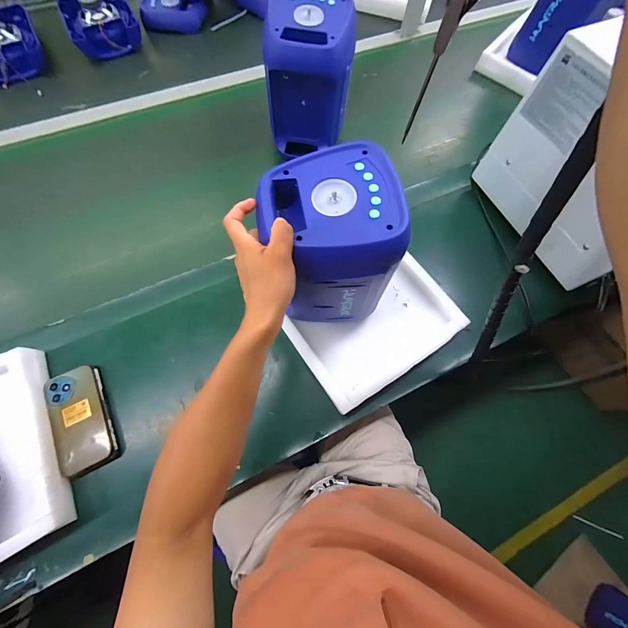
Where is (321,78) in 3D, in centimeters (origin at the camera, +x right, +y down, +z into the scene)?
(1.5, -44.6, 52.9)

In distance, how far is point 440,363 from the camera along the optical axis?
0.534m

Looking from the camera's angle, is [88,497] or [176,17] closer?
[88,497]

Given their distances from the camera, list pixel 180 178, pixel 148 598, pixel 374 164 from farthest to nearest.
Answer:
pixel 180 178
pixel 374 164
pixel 148 598

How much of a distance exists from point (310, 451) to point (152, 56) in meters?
1.221

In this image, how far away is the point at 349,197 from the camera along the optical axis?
0.326 m

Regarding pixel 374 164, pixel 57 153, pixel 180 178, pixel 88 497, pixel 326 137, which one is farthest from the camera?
pixel 180 178

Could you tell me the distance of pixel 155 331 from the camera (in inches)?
19.72

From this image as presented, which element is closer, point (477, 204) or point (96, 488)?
point (96, 488)

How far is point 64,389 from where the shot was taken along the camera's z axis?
45.8cm

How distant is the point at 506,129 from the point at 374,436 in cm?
66.3

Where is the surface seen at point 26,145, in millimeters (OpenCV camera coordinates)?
(-755, -443, 733)

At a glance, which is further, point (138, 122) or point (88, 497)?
point (138, 122)

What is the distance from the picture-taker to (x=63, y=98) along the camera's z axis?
2.483 feet

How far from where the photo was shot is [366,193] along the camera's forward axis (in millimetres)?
325

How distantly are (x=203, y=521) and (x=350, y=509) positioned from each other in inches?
7.65

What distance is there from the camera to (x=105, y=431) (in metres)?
0.448

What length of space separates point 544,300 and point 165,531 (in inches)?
28.11

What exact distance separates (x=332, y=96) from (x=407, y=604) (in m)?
0.743

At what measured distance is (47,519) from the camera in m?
0.380

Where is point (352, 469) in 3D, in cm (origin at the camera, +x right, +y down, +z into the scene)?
(7.0, 28.5, 51.3)

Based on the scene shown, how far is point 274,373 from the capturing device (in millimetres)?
511

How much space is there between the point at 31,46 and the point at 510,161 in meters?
1.257
